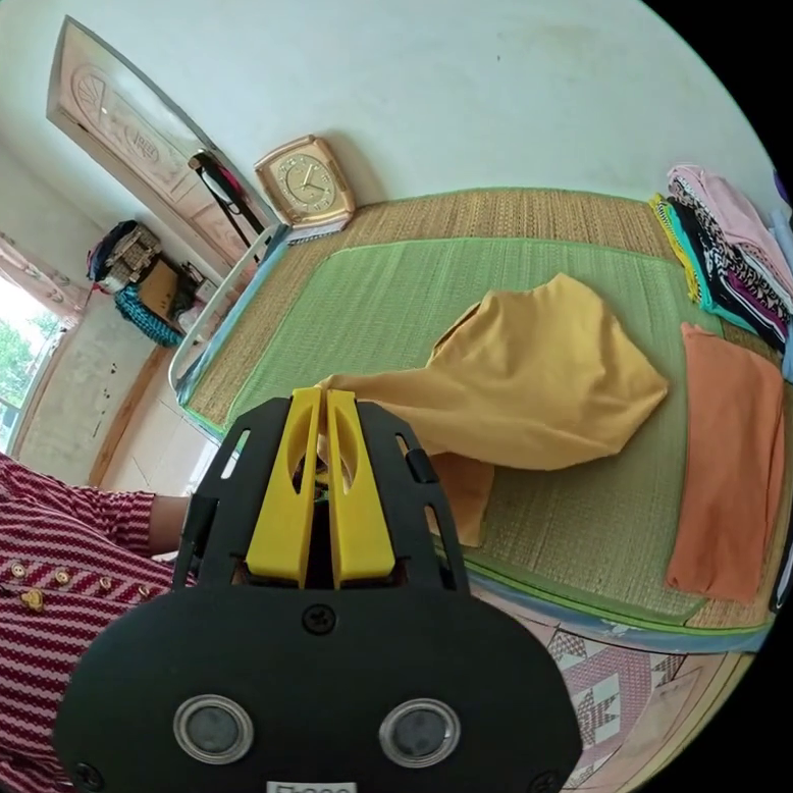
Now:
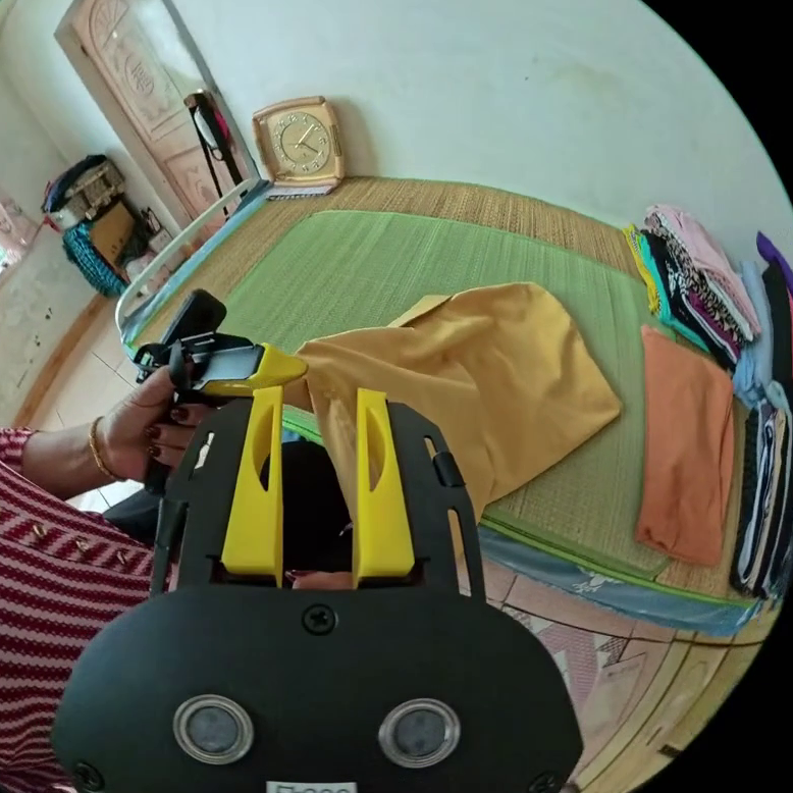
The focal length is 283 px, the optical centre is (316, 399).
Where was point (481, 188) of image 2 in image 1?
[492, 190]
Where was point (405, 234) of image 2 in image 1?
[419, 264]
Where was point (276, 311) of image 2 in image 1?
[305, 367]
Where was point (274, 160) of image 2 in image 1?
[287, 204]
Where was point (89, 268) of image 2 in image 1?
[144, 324]
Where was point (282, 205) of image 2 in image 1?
[303, 248]
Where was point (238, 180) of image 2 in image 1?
[259, 229]
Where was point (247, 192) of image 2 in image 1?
[270, 238]
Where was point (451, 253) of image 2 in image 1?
[466, 277]
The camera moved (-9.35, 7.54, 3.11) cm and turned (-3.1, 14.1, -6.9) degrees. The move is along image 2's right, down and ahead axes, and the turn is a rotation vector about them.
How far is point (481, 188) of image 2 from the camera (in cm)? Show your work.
Same point in image 1: (492, 190)
Lens distortion: too large to triangulate
Depth ~ 68.7 cm
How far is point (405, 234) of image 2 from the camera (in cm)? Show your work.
Same point in image 1: (419, 264)
Lens distortion: too large to triangulate
Depth ~ 66.2 cm
